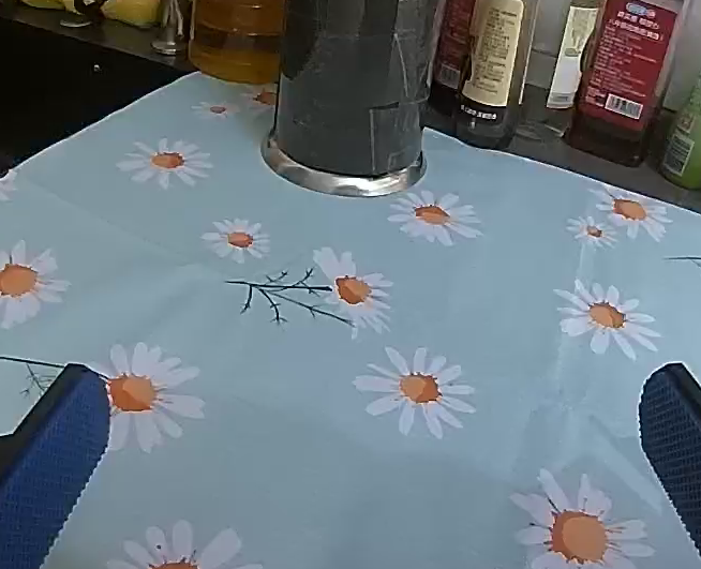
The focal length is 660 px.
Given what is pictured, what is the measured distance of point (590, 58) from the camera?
0.499 m

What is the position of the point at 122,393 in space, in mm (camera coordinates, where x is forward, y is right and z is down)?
(286, -103, 52)

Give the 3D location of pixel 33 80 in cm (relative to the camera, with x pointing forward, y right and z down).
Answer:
(66.5, -36.4, -22.0)

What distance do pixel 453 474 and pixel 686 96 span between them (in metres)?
0.427

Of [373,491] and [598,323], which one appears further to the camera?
[598,323]

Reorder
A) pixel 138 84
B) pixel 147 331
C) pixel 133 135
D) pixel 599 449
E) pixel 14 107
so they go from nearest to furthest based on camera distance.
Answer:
1. pixel 599 449
2. pixel 147 331
3. pixel 133 135
4. pixel 138 84
5. pixel 14 107

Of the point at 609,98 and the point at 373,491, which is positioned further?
the point at 609,98

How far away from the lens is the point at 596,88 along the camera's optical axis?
1.665ft

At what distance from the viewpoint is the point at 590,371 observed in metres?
0.335

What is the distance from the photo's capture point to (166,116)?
496mm

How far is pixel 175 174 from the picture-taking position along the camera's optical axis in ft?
1.419

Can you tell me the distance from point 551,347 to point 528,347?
14mm

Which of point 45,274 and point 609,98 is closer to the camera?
point 45,274

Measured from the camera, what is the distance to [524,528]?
25.6 centimetres

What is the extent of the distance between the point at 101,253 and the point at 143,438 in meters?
0.133

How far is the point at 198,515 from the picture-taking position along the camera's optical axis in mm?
246

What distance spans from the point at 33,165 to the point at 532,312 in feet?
1.110

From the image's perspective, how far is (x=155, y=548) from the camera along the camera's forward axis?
23.1 cm

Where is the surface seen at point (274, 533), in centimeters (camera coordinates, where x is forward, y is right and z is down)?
(24.5, -2.9, 9.8)

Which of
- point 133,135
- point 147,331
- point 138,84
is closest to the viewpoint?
point 147,331

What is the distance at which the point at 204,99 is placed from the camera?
1.733 ft

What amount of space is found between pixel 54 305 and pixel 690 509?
309 millimetres

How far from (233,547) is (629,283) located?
29.2 cm
